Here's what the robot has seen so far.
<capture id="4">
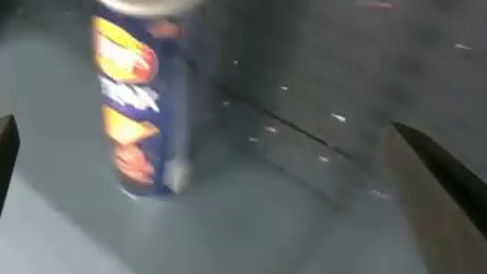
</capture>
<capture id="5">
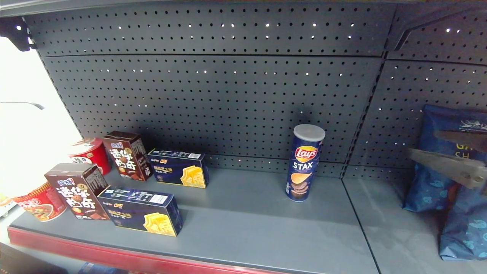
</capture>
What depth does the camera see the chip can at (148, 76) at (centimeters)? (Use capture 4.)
About 28.9 cm
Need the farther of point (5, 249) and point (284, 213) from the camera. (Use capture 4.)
Point (284, 213)
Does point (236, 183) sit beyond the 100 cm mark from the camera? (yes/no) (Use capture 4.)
No
